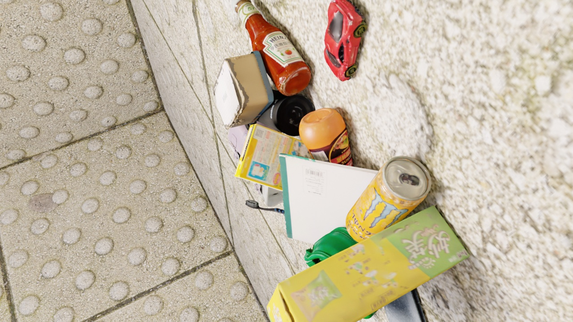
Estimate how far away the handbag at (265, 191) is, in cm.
91.0
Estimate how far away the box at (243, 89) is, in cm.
68.0
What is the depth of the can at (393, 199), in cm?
50.5
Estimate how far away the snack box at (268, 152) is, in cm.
65.4
